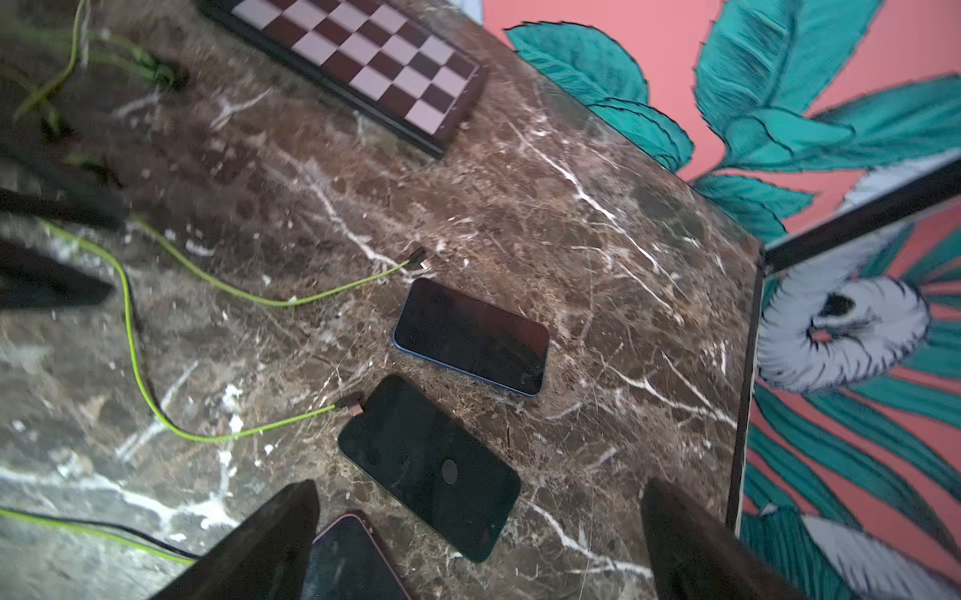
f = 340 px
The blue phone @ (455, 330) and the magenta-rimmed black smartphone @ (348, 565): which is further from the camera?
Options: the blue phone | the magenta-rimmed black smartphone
the blue phone
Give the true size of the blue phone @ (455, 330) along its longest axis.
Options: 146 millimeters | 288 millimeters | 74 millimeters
146 millimeters
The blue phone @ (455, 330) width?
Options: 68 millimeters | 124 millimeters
68 millimeters
